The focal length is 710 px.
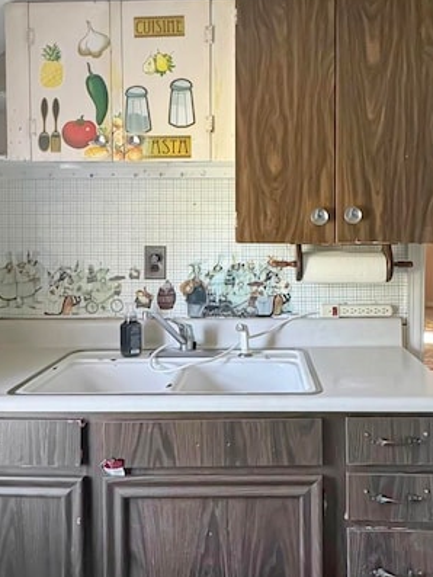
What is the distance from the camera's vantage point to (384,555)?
1.73 meters

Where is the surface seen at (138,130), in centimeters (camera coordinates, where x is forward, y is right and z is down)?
(225, -24, -48)

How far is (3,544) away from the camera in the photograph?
1.77m

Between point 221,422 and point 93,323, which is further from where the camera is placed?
point 93,323

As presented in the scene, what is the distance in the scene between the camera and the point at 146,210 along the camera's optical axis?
2.57 meters

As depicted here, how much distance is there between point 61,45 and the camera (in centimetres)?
227

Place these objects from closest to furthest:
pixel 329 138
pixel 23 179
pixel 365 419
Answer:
pixel 365 419
pixel 329 138
pixel 23 179

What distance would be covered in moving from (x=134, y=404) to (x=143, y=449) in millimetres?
121

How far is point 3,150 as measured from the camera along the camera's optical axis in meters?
2.67

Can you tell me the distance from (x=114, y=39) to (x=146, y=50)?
0.10 metres

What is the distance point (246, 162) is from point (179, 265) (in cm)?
53

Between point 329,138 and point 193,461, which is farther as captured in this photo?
point 329,138

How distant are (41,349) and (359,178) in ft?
4.10

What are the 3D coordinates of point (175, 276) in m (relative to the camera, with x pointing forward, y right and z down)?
(2.55, -0.15, -0.04)

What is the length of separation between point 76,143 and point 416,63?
105 cm

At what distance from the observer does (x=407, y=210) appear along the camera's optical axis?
216 cm

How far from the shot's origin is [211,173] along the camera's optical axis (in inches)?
97.2

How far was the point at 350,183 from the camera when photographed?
217cm

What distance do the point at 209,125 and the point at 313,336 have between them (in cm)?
80

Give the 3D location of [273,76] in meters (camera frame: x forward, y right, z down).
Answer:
(2.18, 0.17, -0.63)

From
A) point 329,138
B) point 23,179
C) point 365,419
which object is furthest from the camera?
point 23,179

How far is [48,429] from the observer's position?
69.4 inches
